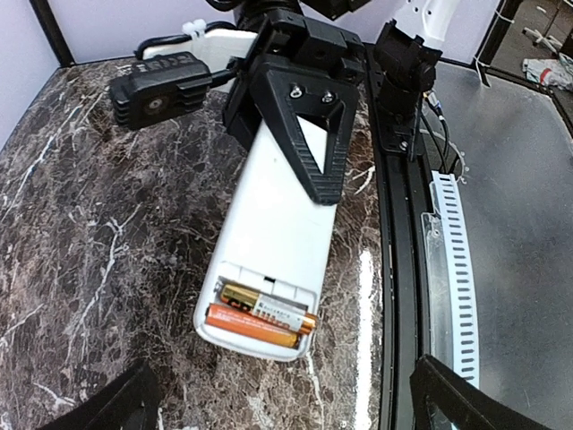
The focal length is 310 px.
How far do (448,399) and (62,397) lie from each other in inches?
15.61

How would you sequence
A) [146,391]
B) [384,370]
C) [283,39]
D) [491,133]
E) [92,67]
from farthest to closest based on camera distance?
[92,67] → [491,133] → [384,370] → [283,39] → [146,391]

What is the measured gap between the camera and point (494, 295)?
1.051ft

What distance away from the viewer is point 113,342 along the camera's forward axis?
11.66 inches

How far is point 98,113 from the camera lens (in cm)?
46.7

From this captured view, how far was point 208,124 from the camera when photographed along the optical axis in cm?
44.5

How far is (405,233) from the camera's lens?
36.4cm

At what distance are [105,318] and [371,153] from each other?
41.2 centimetres

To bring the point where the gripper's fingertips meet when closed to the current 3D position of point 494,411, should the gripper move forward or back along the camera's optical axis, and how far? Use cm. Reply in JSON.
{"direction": "back", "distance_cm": 4.1}

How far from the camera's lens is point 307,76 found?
0.159m

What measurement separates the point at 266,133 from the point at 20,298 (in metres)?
0.415

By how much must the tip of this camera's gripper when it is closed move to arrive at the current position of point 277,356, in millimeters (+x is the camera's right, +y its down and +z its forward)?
(-3, 7, 32)

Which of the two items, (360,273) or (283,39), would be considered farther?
(360,273)

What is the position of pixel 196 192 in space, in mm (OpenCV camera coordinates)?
(-107, -31, 389)

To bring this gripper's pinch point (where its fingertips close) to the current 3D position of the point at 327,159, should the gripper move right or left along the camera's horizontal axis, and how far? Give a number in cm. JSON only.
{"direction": "right", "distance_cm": 2.4}

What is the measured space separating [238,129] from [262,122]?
0.094 feet

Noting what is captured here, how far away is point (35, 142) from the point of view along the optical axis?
442 millimetres

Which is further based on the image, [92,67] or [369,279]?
[92,67]

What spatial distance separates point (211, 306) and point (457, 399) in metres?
0.095

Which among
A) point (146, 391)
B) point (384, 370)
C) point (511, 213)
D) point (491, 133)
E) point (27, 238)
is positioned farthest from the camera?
point (491, 133)

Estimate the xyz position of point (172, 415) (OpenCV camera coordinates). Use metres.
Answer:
(-0.112, 0.209, 0.263)

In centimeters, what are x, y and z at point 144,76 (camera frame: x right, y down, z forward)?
(-6.6, -6.8, 13.0)

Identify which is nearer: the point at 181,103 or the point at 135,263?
the point at 181,103

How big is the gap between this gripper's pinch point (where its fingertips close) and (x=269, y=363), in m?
0.225

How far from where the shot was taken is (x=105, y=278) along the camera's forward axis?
13.07 inches

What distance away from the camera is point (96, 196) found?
1.264 feet

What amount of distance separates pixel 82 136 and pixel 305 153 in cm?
46.5
